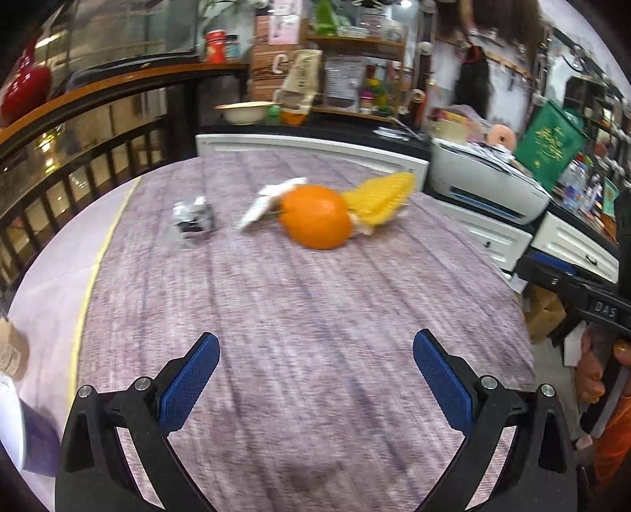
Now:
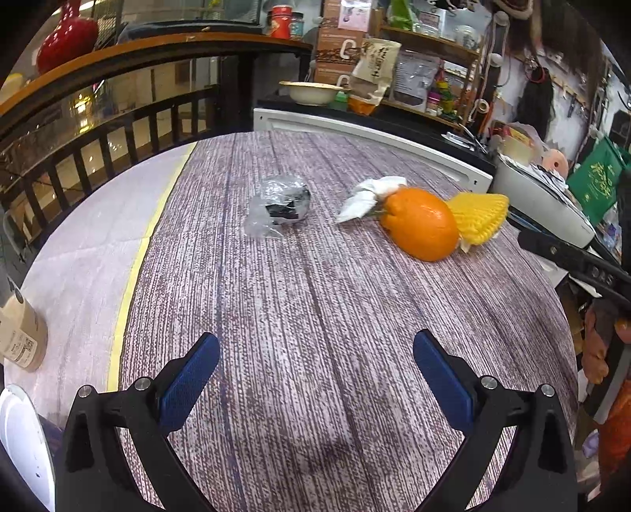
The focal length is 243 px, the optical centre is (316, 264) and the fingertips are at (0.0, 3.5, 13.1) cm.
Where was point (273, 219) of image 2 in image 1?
[185, 234]
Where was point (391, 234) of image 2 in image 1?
[289, 230]
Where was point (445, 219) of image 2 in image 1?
[333, 207]
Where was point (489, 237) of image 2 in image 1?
[392, 215]
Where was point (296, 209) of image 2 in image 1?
[200, 222]
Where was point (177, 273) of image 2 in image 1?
[117, 287]
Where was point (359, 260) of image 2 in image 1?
[255, 258]
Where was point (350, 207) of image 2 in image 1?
[248, 213]
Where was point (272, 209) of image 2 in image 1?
[182, 226]
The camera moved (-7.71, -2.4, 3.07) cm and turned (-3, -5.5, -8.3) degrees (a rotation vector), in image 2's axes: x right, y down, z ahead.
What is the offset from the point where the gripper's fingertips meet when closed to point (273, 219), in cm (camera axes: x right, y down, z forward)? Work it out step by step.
Same point in image 1: (185, 234)
Lens distortion: too large to triangulate
Depth by eye ≈ 22.2 cm
Right of the camera = (x - centre x) * depth / focal length = (273 - 316) * 22.2 / 243 = -3.9 cm
Down from the camera = (y - centre y) * depth / focal length = (219 - 264) * 22.2 / 243 = -4.1 cm
From the fingertips = (right, down, depth) - fingertips = (-3.9, -4.1, 22.2) - (0.0, 3.5, 13.1) = (-3.9, -7.6, 9.1) cm
Is that point where the fingertips would close? no
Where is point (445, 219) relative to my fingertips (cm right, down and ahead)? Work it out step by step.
Same point in image 1: (333, 207)
Lens distortion: too large to triangulate
Depth by eye ≈ 21.2 cm
Right of the camera ≈ 12.8 cm
Down from the camera ≈ -4.4 cm
From the fingertips = (right, down, depth) - fingertips = (12.8, -4.4, 21.2) - (0.0, 3.5, 13.1) = (12.8, -7.9, 8.1) cm
Is that point where the fingertips would close? no
